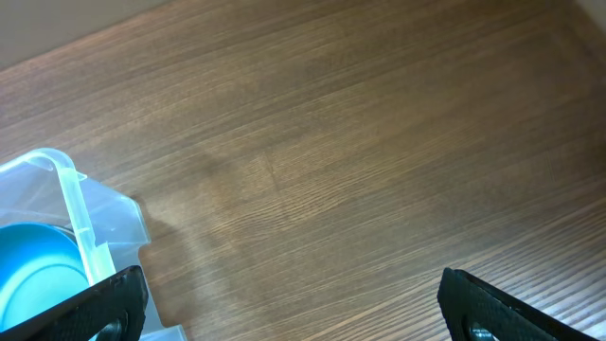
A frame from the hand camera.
Checking alignment with the container near (x=51, y=197): does the arm go left or right?
A) left B) right
=> A
Checking alignment with the blue bowl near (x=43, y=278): does the arm go left or right?
A) left B) right
=> A
How much farther forward along the gripper's pointing direction is the container near (x=51, y=197) than the fingertips?
A) 7.8 inches B) 13.8 inches C) 4.4 inches D) 2.5 inches
=> A
fingertips to the blue bowl, forward component along the gripper's pointing direction only?
A) 7.2 inches B) 3.7 inches
=> A
